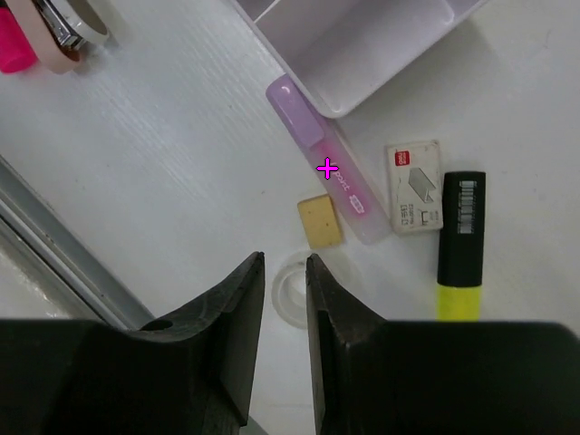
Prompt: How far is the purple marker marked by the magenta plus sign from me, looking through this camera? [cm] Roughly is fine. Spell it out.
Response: twenty-two centimetres

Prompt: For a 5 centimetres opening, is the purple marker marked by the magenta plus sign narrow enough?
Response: yes

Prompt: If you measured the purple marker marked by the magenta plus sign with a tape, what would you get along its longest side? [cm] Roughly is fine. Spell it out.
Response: twelve centimetres

